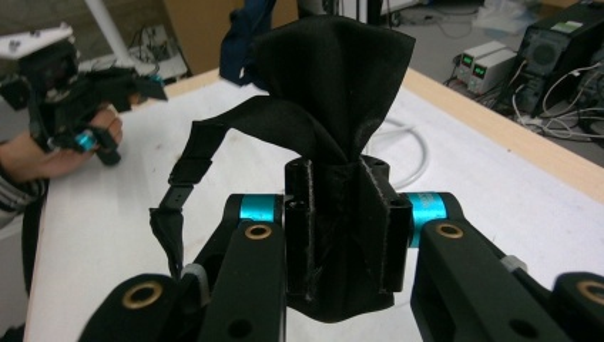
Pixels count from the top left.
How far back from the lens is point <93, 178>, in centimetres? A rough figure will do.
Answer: Approx. 40 centimetres.
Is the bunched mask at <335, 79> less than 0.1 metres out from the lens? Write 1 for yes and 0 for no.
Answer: 1
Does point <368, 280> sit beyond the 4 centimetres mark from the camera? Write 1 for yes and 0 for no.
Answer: 1
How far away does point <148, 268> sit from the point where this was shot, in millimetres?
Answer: Approx. 298 millimetres.
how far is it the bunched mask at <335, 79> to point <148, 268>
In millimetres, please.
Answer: Approx. 295 millimetres.
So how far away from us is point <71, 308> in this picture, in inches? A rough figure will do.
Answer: Approx. 11 inches.
